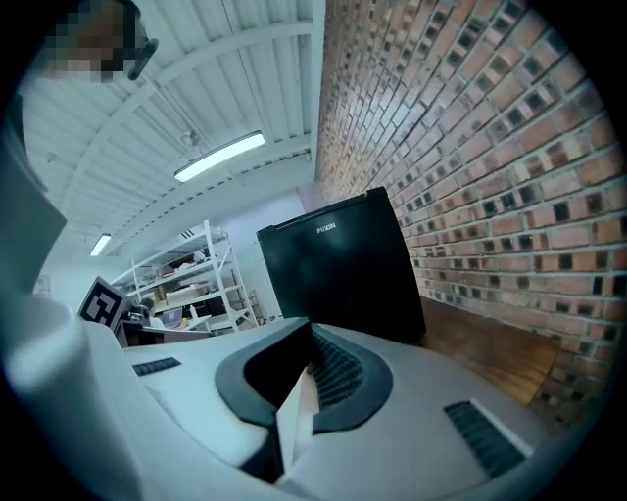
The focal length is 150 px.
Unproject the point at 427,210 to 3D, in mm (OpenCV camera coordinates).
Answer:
(525, -148, 551)

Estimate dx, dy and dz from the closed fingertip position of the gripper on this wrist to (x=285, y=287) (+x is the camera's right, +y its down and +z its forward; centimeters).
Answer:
(-6.5, 7.3, 30.9)

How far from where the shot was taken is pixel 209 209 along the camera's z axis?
2480 millimetres

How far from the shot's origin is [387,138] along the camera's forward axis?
606 millimetres

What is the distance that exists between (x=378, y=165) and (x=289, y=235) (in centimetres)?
74.1

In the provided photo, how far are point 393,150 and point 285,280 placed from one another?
2.551ft

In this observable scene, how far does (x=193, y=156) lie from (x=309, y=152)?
184.0 cm

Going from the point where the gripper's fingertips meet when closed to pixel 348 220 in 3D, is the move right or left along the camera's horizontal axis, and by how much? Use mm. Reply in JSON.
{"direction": "right", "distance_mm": 112}

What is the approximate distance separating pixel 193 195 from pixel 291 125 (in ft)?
7.277

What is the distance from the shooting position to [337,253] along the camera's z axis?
1.301 ft

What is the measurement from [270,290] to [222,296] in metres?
1.569

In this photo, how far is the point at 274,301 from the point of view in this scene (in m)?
3.179

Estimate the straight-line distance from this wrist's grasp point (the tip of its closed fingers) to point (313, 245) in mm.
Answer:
304

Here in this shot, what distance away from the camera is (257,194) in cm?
251.8

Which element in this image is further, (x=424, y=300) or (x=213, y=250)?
(x=213, y=250)

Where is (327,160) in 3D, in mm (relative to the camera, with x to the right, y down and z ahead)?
(207, -985, 1611)

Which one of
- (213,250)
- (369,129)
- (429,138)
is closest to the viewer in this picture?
(429,138)

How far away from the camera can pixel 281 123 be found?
170.1cm

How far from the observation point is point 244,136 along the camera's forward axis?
4.299 feet

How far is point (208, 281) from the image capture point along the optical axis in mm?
2130

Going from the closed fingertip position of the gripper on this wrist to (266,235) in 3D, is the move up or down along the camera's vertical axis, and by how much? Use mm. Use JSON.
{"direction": "up", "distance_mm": 79}

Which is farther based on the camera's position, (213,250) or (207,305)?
(207,305)

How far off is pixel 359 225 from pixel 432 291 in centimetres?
65.1

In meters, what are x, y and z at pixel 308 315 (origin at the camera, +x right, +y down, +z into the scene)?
(-0.006, 0.207, 0.401)

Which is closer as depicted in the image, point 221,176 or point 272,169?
point 221,176

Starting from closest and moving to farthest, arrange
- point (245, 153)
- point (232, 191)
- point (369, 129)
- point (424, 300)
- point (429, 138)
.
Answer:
point (429, 138) < point (424, 300) < point (369, 129) < point (245, 153) < point (232, 191)

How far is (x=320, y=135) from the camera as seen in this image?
4.869 ft
